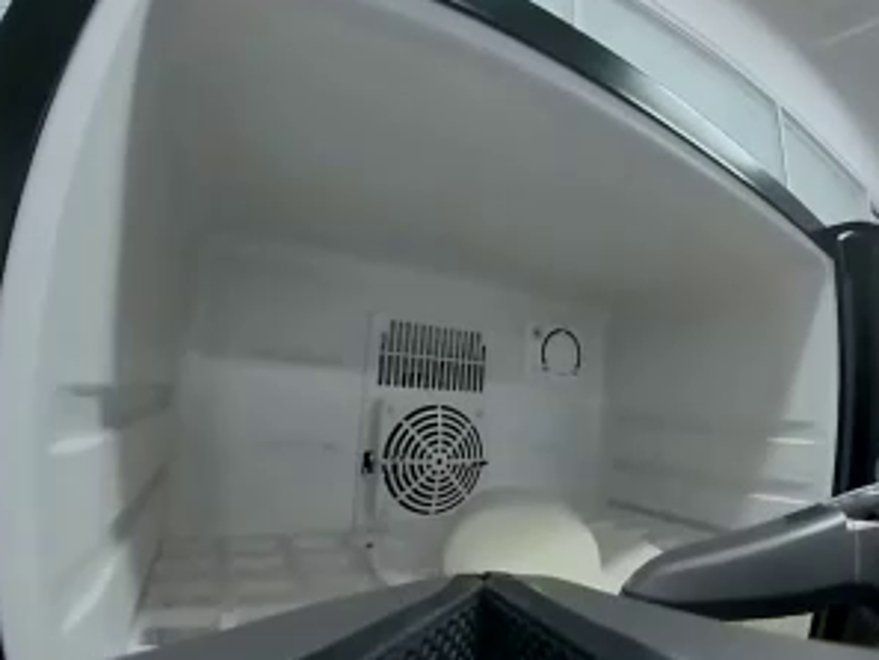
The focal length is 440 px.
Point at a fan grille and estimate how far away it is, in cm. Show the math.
Location: (424, 463)
Edges: (392, 499), (472, 419)
Size in the image = √((472 − 392)² + (499 − 419)²) = 113 px
True size ≈ 8.1 cm
Depth = focal length × true size ÷ size in the image = 440 × 8.1 ÷ 113 = 31.5 cm
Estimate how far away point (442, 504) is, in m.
0.314
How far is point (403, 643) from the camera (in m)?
0.076
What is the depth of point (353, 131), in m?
0.144
